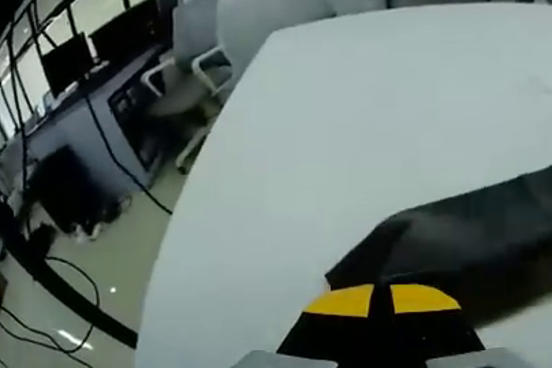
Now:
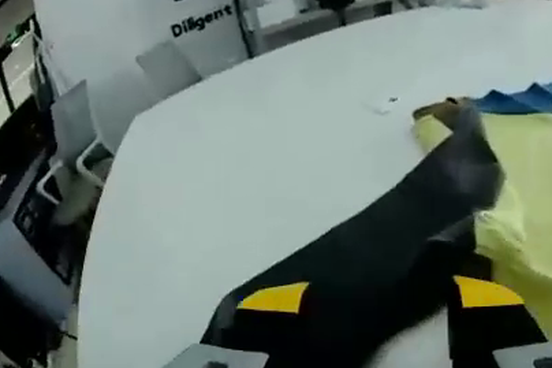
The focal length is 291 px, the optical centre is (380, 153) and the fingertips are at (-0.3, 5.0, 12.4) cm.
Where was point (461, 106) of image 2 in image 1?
out of view
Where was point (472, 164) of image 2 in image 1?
out of view
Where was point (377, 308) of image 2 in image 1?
[546, 260]
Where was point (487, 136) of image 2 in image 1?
out of view
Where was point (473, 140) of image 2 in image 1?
out of view
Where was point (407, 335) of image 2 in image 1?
out of view
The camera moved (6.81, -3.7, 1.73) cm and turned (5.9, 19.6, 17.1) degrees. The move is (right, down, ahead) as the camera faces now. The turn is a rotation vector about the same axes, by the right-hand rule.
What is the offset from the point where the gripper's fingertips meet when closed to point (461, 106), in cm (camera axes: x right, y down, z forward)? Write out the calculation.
Same point in image 1: out of view, so can't triangulate
Depth ~ 31.4 cm
Right of the camera ~ 9.0 cm
Down from the camera ~ -5.3 cm
From the fingertips = (right, down, depth) - fingertips = (9.0, -5.3, 31.4) - (-0.3, 5.0, 12.4) = (9.3, -10.3, 19.0) cm
Between the fingers? no
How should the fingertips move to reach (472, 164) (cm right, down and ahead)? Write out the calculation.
Same point in image 1: out of view, so can't triangulate
Depth ~ 23.6 cm
Right of the camera ~ 7.7 cm
Down from the camera ~ 1.0 cm
From the fingertips = (right, down, depth) - fingertips = (7.7, 1.0, 23.6) - (-0.3, 5.0, 12.4) = (8.0, -4.0, 11.2) cm
Between the fingers? no
